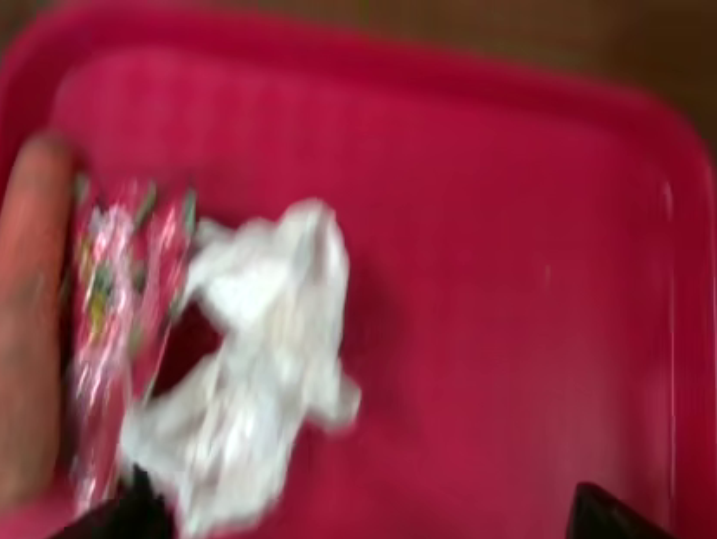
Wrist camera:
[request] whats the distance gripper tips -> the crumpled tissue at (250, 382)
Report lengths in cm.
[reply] About 9.5 centimetres
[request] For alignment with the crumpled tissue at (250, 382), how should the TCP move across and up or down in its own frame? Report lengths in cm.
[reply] Left by 3.8 centimetres; down by 2.8 centimetres
